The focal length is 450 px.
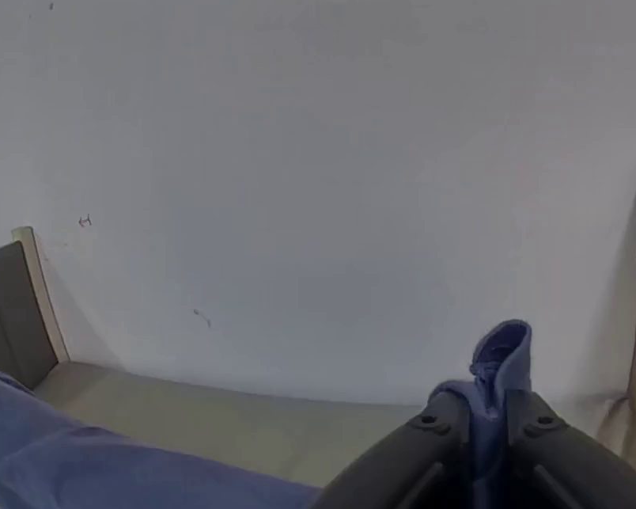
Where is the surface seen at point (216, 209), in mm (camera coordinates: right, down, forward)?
(-213, -87, 933)

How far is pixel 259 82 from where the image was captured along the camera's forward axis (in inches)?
32.25

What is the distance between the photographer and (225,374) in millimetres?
1066

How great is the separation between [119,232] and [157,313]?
20.6cm

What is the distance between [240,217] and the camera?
919 mm

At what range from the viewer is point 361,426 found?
85.6 cm

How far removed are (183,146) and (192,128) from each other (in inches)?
1.72

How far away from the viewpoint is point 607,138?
0.624m

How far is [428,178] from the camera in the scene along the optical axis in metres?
0.761

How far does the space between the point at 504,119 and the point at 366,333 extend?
19.34 inches

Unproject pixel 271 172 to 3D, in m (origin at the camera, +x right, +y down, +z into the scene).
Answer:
(-0.092, -0.151, 0.864)

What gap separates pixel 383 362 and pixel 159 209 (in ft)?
1.902

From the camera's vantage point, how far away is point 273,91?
814 millimetres

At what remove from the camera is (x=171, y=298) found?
105.4cm

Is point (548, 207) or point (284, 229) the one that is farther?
point (284, 229)

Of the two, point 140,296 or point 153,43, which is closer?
point 153,43
